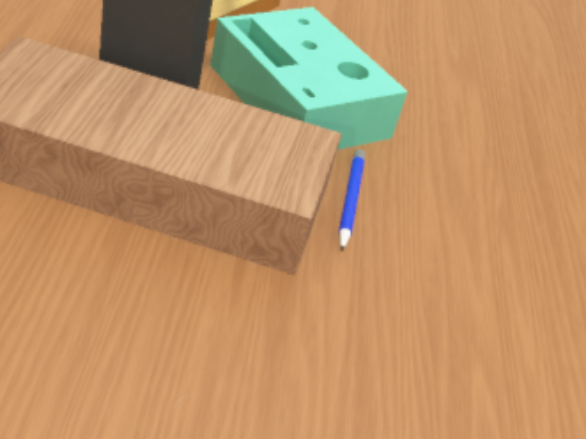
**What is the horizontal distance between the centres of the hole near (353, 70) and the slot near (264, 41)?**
About 2.4in.

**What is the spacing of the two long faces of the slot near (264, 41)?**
About 0.7in.

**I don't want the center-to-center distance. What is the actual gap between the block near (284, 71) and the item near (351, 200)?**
About 0.4in.

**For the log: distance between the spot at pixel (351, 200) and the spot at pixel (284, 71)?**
About 3.9in.

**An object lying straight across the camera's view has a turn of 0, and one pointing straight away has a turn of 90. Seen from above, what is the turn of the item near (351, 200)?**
About 81°.

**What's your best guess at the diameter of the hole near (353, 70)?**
About 0.8in.

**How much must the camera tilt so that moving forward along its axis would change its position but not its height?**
About 39°.

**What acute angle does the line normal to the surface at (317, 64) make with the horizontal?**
About 90°.

